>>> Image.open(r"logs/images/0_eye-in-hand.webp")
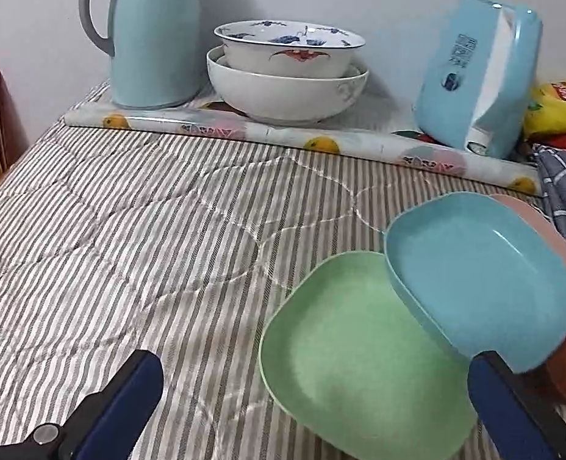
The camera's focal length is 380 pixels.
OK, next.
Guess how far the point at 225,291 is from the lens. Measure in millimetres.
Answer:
Roughly 273 millimetres
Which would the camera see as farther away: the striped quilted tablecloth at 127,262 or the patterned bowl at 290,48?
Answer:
The patterned bowl
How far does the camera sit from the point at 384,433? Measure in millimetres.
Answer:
Roughly 199 millimetres
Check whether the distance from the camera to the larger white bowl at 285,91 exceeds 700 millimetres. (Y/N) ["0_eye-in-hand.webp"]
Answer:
N
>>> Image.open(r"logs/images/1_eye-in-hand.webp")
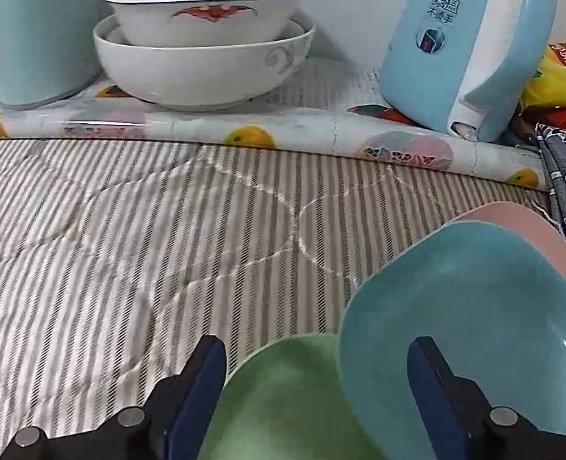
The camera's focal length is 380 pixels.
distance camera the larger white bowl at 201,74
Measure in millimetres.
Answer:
Roughly 241 millimetres
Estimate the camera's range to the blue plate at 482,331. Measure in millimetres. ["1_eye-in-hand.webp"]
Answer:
Roughly 164 millimetres
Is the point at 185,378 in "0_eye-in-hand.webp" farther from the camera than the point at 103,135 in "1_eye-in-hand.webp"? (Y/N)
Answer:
N
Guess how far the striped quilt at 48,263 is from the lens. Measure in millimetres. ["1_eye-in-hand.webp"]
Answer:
Roughly 207 millimetres
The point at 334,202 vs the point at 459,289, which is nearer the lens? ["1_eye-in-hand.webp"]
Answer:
The point at 459,289
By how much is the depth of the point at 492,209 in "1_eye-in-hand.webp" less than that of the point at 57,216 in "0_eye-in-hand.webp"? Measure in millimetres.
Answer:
72 millimetres
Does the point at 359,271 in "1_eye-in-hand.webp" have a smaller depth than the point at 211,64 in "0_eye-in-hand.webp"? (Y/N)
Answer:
Y
